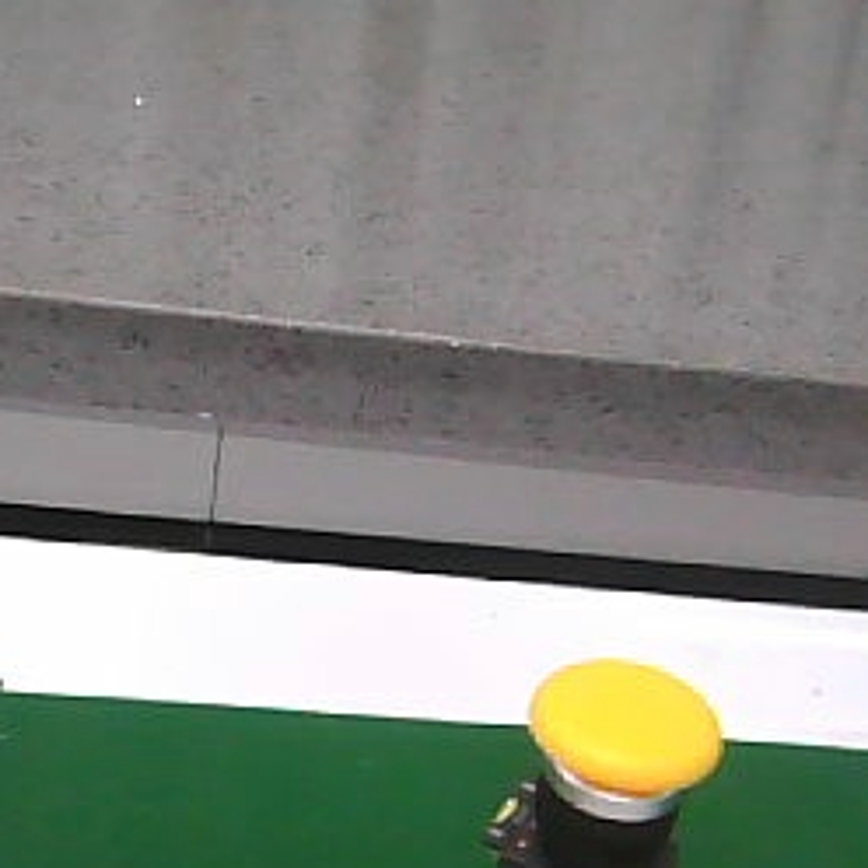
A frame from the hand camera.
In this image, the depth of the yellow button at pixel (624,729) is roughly 13 inches.
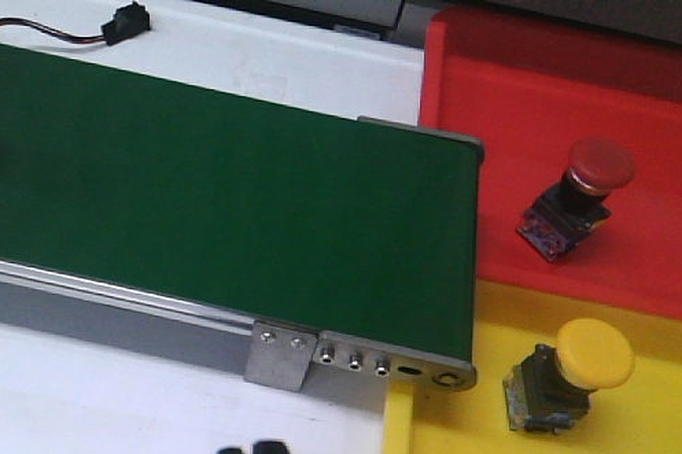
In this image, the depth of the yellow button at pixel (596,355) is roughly 13 inches.
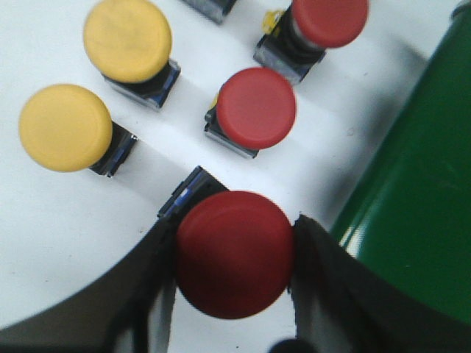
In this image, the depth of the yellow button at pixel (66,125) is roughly 6 inches.
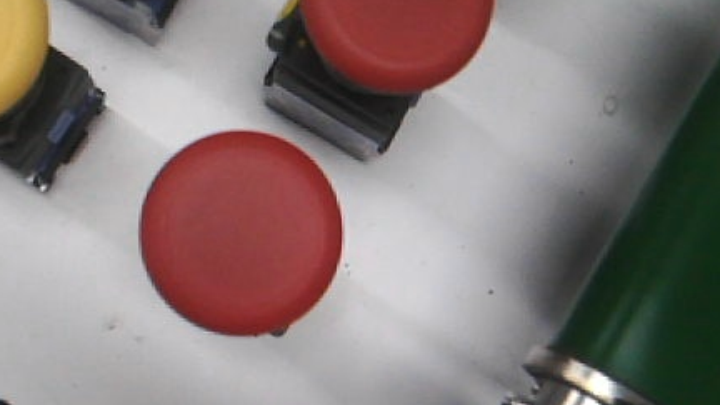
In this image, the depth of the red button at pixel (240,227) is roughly 6 inches.
